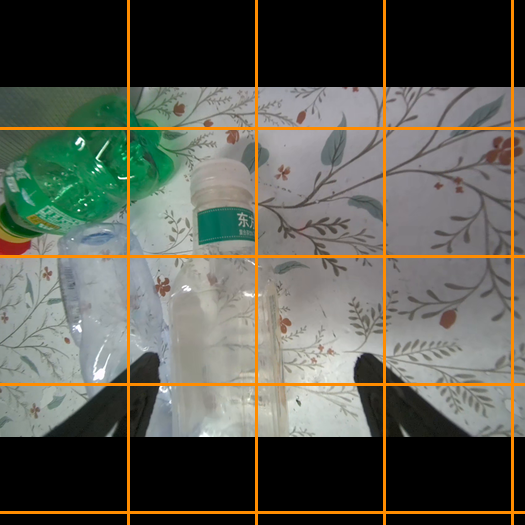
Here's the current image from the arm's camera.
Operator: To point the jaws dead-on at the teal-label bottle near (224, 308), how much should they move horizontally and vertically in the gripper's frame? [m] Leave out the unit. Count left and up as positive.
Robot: (0.019, 0.014)
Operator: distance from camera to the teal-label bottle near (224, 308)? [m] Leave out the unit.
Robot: 0.108
